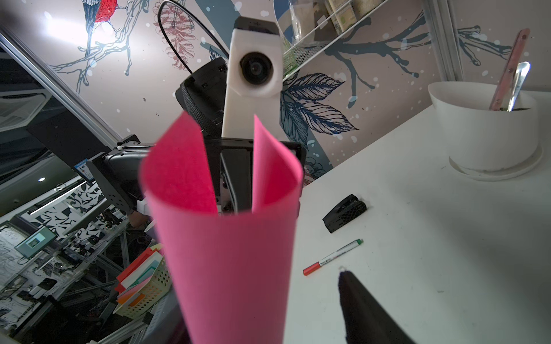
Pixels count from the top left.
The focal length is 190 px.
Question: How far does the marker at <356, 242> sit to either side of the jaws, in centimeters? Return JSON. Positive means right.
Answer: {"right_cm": 17}

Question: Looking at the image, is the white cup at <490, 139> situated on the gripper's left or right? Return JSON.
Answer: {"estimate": "right"}

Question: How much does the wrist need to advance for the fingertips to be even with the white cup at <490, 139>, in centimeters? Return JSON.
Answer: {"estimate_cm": 23}

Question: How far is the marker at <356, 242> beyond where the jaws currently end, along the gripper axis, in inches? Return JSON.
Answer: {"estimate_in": 9}

